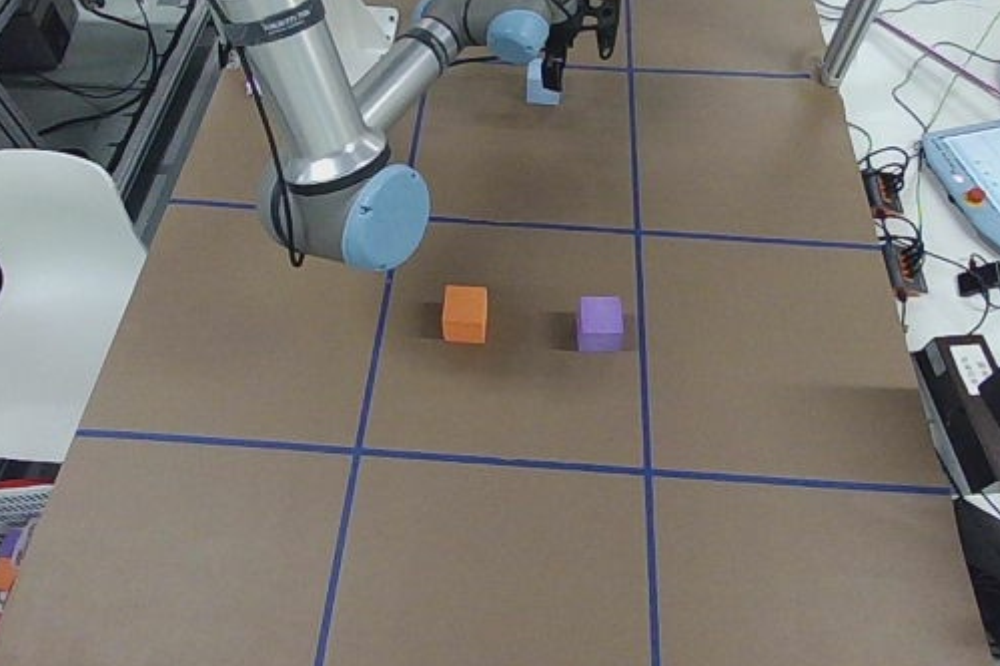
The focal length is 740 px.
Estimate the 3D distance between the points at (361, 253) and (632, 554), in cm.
52.8
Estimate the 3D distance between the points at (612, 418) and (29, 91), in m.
2.329
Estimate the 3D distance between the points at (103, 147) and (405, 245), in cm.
189.9
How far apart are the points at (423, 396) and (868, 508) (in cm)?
61.6
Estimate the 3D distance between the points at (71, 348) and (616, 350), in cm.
116.7
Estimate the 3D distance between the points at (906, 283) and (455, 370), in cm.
79.0
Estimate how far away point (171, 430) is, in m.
1.034
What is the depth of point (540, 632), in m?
0.892
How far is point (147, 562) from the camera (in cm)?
93.7
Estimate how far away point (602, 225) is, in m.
1.239
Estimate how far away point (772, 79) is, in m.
1.447
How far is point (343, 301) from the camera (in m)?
1.157
